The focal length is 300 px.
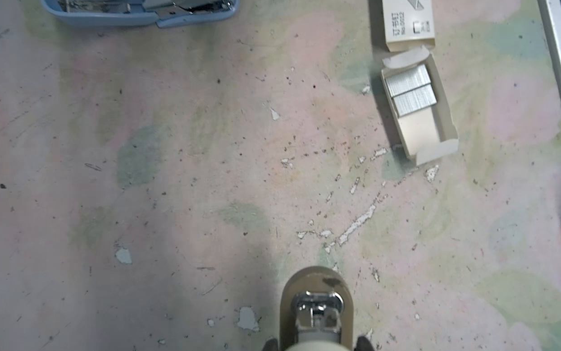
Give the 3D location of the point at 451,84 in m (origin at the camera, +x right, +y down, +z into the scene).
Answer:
(0.113, -0.056, 0.187)

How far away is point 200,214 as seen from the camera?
21.4cm

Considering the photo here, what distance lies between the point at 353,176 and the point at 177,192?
0.393 ft

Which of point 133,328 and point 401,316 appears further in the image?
point 133,328

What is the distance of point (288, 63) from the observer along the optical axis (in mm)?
206

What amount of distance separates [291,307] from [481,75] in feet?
0.608

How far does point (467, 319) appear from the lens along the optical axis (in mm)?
181

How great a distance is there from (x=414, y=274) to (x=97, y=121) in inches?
9.35

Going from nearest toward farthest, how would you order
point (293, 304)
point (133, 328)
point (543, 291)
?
point (293, 304) < point (543, 291) < point (133, 328)

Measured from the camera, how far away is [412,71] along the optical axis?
186 millimetres

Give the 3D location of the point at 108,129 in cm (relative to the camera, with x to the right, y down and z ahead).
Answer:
(-11.8, -3.0, 22.8)

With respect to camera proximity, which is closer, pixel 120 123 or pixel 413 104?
pixel 413 104

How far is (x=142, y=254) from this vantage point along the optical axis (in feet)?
0.722

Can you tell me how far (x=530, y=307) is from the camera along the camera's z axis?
6.86 inches

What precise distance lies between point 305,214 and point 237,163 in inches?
2.22

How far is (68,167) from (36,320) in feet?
0.334

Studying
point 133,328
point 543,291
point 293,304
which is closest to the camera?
point 293,304

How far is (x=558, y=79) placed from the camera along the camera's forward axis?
6.93 inches

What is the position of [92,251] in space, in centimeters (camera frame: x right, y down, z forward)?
(-12.8, 4.9, 22.7)

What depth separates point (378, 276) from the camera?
0.628 feet

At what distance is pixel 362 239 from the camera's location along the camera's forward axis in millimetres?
194

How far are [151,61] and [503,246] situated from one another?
0.863ft

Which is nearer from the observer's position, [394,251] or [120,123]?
[394,251]
